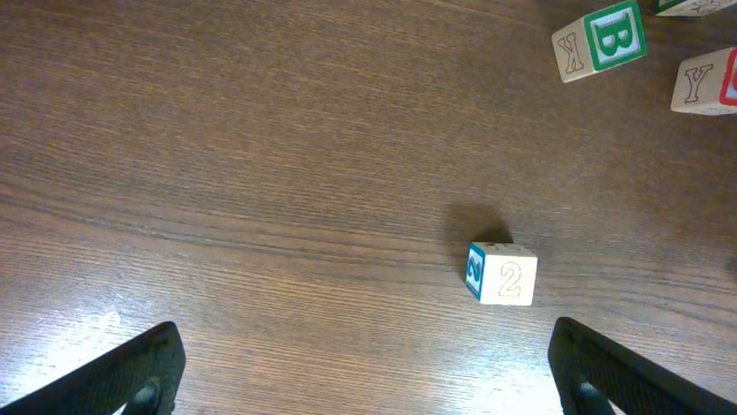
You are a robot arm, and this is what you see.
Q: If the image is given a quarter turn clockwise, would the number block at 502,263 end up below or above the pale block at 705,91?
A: above
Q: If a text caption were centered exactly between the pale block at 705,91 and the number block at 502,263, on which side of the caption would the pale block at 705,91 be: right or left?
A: right
